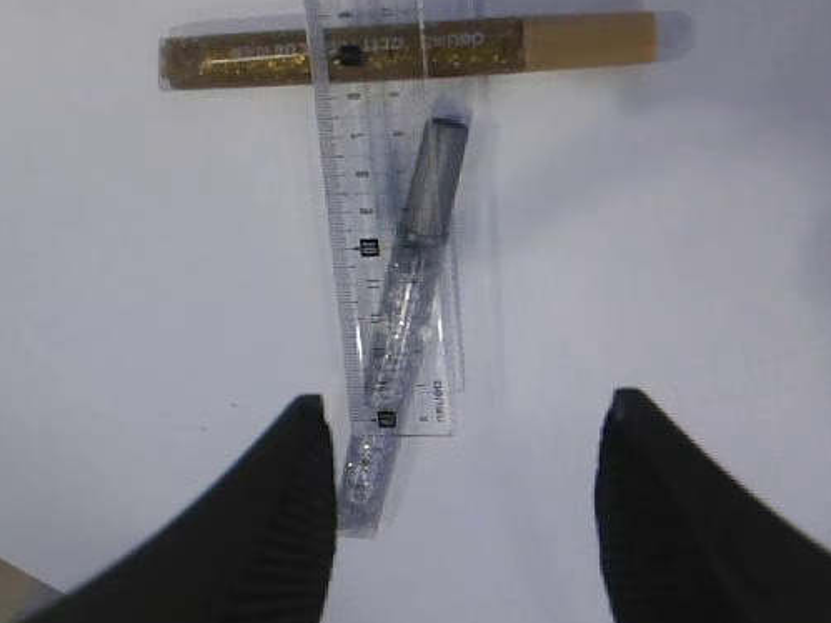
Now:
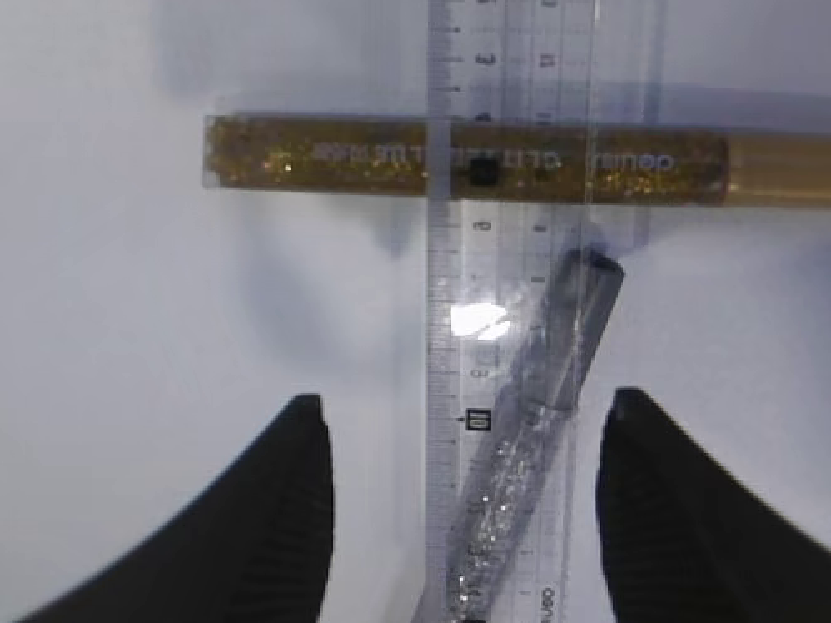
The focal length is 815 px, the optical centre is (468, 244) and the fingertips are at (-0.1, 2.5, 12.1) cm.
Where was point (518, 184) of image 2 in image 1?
[376, 63]
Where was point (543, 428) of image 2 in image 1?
[422, 253]
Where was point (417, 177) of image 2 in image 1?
[305, 66]
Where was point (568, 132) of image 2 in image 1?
[406, 21]
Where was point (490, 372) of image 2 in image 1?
[373, 209]
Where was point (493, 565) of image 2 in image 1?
[395, 366]
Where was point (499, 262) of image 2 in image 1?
[369, 123]
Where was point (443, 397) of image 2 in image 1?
[342, 232]
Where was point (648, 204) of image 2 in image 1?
[471, 73]
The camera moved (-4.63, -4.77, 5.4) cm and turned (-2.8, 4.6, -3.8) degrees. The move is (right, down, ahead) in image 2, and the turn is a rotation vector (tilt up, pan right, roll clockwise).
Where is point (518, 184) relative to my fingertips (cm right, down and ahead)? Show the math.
Match in image 1: (376, 63)
Lens distortion: small
With the camera's turn undone = (376, 63) rotated by (2.8, -4.6, 3.8) degrees = (321, 10)
Shift in x = 321 - 518 = -197 px
Pixels from centre = 321 - 468 = -147 px
Depth = (focal length · move right - pixels from centre · move ahead) / shift = (815 · (-4.63) - (-147) · 5.4) / (-197) = (-3773.45 - (-793.8)) / (-197) = -2979.65 / (-197) = 15.1 cm
Right of the camera = (x - centre x) · depth / focal length = (518 - 468) · 15.1 / 815 = 0.9 cm
Down from the camera = (y - centre y) · depth / focal length = (184 - 244) · 15.1 / 815 = -1.1 cm
From the fingertips = (right, down, depth) - fingertips = (0.9, -1.1, 15.1) - (-0.1, 2.5, 12.1) = (1.0, -3.6, 3.0) cm
Between the fingers? no
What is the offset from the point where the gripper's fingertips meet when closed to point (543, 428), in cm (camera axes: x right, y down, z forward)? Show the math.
Match in image 1: (422, 253)
Lens distortion: small
With the camera's turn undone = (422, 253) rotated by (2.8, -4.6, 3.8) degrees = (357, 208)
Shift in y = 208 - 428 = -220 px
Pixels from centre = 208 - 244 = -36 px
Depth = (focal length · move down - pixels from centre · move ahead) / shift = (815 · (-4.77) - (-36) · 5.4) / (-220) = (-3887.55 - (-194.4)) / (-220) = -3693.15 / (-220) = 16.8 cm
Right of the camera = (x - centre x) · depth / focal length = (543 - 468) · 16.8 / 815 = 1.5 cm
Down from the camera = (y - centre y) · depth / focal length = (428 - 244) · 16.8 / 815 = 3.8 cm
From the fingertips = (right, down, depth) - fingertips = (1.5, 3.8, 16.8) - (-0.1, 2.5, 12.1) = (1.6, 1.3, 4.7) cm
Between the fingers? no
